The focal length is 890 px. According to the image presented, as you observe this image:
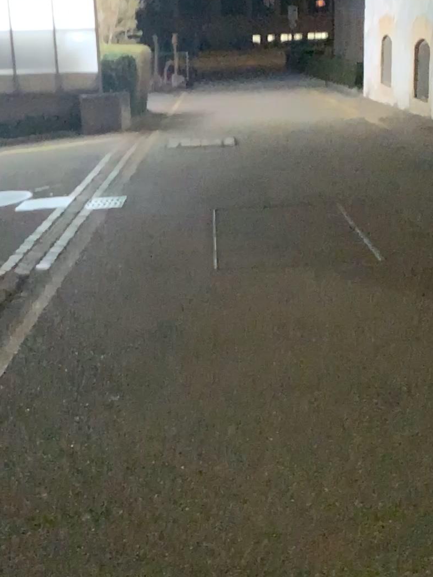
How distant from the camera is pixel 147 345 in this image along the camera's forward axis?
4.51m

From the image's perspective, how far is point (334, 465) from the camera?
318 cm

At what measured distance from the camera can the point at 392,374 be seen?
13.0ft

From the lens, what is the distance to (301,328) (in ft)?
15.1

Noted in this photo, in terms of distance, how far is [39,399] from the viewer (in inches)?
156

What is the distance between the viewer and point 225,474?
3.18 meters

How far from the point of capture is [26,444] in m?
3.53

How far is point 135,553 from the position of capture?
2744mm
